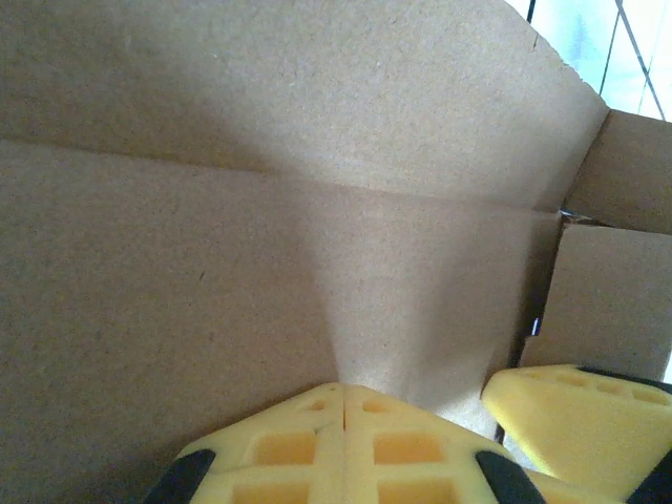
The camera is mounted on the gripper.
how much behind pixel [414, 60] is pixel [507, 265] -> 67 millimetres
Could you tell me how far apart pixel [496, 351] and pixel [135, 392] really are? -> 144 millimetres
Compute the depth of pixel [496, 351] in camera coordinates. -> 169 millimetres
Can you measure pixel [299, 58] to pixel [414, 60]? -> 33 millimetres
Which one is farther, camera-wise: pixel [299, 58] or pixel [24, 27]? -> pixel [299, 58]
